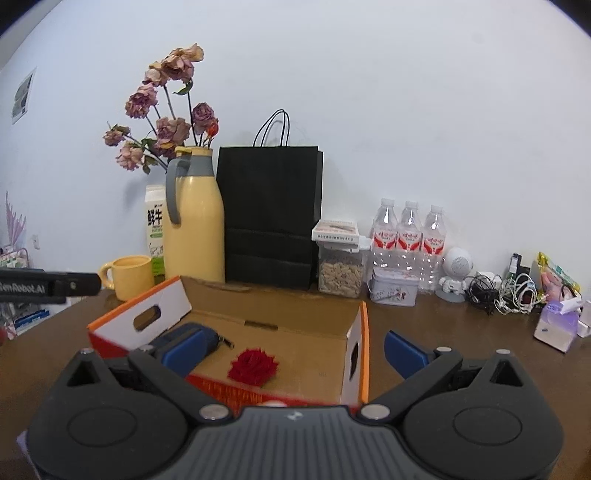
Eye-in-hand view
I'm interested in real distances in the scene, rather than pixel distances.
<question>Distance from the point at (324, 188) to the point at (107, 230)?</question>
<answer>approx 84.1 cm</answer>
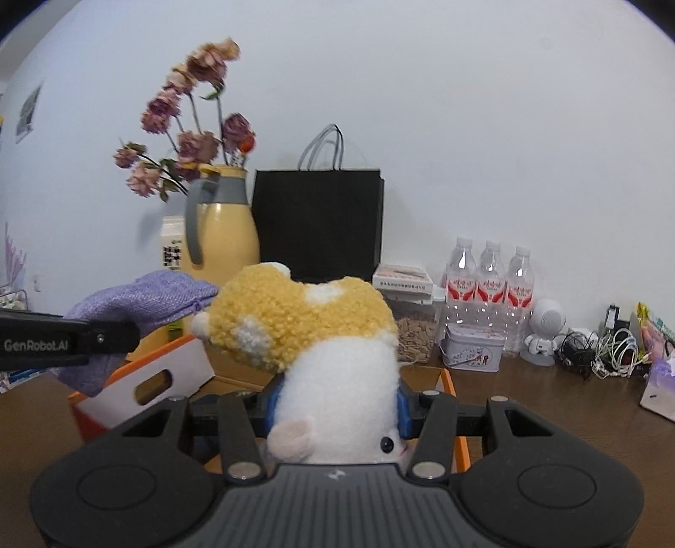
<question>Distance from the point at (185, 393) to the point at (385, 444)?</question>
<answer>approx 33.5 cm</answer>
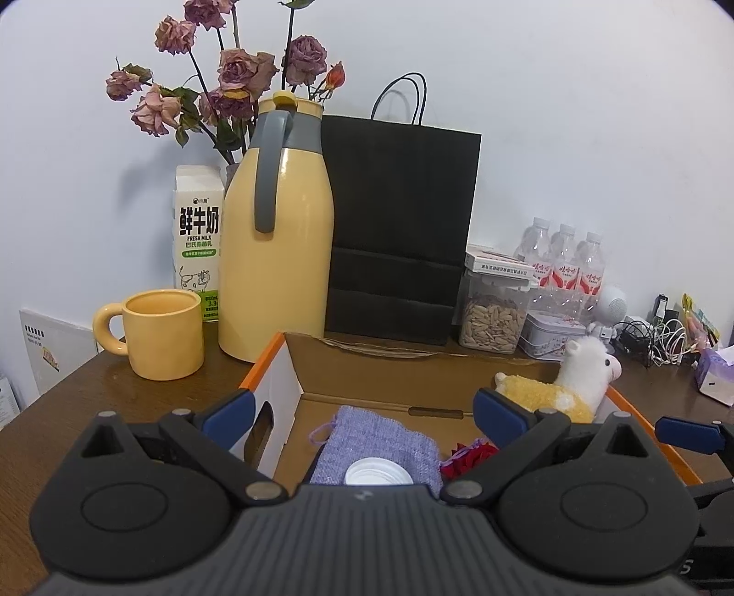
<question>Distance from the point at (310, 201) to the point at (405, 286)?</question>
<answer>approx 20.7 cm</answer>
